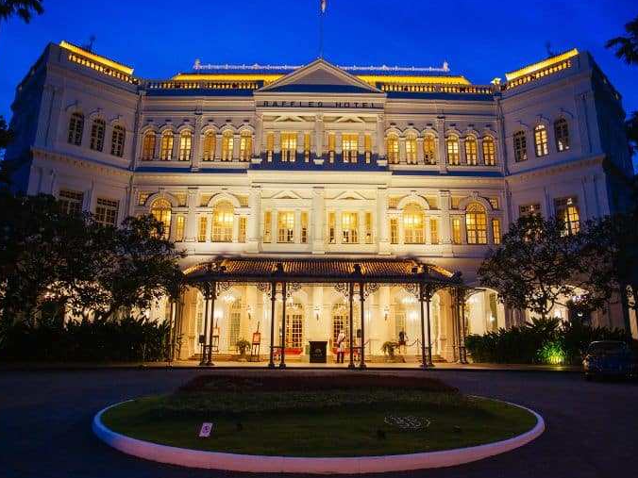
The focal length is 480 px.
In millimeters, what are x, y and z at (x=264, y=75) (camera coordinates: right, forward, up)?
(-3939, 34521, 11881)

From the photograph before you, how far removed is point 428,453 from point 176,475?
346 centimetres

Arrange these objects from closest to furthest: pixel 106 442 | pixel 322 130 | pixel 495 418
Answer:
pixel 106 442, pixel 495 418, pixel 322 130

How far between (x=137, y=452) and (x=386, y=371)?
14.7 meters

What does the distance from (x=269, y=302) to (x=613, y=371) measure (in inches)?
702

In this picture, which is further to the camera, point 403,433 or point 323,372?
point 323,372

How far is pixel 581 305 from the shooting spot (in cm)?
2350

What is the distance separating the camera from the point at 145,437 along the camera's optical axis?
747 cm

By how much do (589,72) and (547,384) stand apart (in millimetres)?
20472

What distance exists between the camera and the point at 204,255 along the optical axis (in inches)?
1138

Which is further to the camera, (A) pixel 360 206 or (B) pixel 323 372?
(A) pixel 360 206

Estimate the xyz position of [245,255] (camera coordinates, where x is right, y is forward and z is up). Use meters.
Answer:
(-4.37, 28.58, -1.00)

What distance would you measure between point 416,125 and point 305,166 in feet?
26.4

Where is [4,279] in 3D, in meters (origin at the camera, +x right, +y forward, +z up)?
(-13.73, 20.98, -1.76)

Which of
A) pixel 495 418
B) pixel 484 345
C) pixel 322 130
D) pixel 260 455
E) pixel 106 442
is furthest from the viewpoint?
pixel 322 130

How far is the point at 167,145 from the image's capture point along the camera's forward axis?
31.4 metres

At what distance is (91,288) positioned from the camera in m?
22.7

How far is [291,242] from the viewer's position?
2923 centimetres

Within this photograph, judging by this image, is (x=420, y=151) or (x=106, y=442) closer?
(x=106, y=442)

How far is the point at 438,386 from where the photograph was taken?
1160cm

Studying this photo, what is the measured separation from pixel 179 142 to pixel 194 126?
145 cm

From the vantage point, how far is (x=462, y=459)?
6.97m

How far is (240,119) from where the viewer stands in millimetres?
31312
